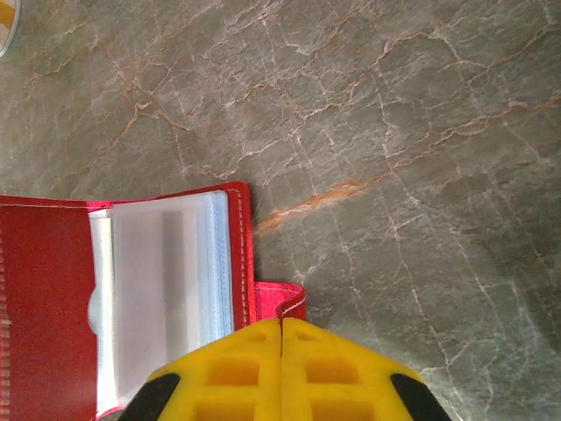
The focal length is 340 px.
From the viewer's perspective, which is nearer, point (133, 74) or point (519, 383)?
point (519, 383)

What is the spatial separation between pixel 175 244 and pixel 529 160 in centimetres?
12.5

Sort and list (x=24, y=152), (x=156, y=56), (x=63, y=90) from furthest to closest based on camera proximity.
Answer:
(x=24, y=152) > (x=63, y=90) > (x=156, y=56)

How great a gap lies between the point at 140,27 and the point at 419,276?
0.626ft

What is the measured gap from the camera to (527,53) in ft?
0.314

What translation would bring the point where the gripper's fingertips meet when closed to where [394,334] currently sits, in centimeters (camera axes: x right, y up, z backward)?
(3.6, -0.6, -1.8)

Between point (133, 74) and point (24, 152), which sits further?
point (24, 152)

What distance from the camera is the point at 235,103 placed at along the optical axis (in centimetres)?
15.1

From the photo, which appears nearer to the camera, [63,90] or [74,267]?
[74,267]

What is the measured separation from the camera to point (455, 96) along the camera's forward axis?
10.5 centimetres

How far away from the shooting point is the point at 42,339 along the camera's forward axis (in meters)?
0.127

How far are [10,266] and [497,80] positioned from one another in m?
0.173

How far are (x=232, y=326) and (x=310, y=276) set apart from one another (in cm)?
3.7

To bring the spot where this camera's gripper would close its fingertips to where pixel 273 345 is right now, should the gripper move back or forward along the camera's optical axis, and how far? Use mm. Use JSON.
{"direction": "back", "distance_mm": 18}

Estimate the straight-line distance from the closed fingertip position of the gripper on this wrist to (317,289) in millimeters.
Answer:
36

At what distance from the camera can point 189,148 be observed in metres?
0.164

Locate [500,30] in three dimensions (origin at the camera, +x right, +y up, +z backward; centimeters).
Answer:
(6.3, 5.2, -9.9)

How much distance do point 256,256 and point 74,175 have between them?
151 mm

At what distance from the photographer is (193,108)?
16.4 centimetres

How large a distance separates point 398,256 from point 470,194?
0.029 m

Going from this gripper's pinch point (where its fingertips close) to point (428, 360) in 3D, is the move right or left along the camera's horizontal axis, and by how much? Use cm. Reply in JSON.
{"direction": "right", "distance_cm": 4.4}

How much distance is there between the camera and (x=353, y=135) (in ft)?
0.399

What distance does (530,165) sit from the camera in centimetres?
9.4

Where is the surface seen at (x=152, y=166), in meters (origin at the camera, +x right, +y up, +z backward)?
(-0.069, 0.022, -0.178)

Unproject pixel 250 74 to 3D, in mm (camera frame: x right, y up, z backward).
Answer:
(-15, 57, -147)

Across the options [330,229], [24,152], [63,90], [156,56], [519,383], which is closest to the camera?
[519,383]

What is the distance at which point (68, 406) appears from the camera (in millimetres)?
133
